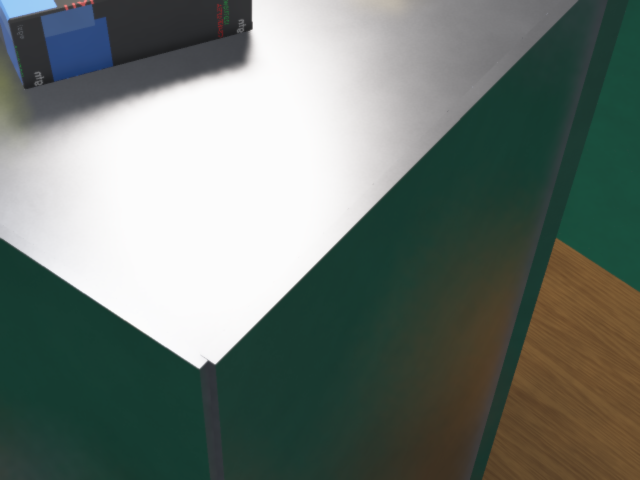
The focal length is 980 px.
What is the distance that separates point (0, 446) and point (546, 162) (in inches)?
11.46

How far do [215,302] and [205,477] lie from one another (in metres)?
0.066

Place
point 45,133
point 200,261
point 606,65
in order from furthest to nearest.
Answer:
point 606,65
point 45,133
point 200,261

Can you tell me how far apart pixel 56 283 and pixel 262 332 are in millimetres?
65

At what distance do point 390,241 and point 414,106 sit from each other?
0.049 meters

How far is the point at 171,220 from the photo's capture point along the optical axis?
30.9 cm

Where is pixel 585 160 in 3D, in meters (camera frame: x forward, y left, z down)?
(2.283, -0.615, -0.184)

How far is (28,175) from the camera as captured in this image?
1.052ft

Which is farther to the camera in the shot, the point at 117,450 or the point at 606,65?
the point at 606,65

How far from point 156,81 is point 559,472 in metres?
0.767

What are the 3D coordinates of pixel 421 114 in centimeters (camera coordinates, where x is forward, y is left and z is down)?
(34.8, -3.6, -4.4)

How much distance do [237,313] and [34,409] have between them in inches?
5.56

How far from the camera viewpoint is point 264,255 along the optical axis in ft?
0.986

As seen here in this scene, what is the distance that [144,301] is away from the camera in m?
0.287

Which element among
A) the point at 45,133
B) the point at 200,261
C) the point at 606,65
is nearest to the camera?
the point at 200,261

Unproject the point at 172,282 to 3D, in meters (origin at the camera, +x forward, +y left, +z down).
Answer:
(0.292, 0.044, 0.013)

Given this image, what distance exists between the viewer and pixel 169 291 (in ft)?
0.950

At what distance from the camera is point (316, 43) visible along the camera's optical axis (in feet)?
1.229

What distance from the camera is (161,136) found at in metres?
0.336

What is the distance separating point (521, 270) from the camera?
0.551m

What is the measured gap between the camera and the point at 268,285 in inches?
11.51

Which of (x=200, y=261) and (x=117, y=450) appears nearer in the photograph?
(x=200, y=261)
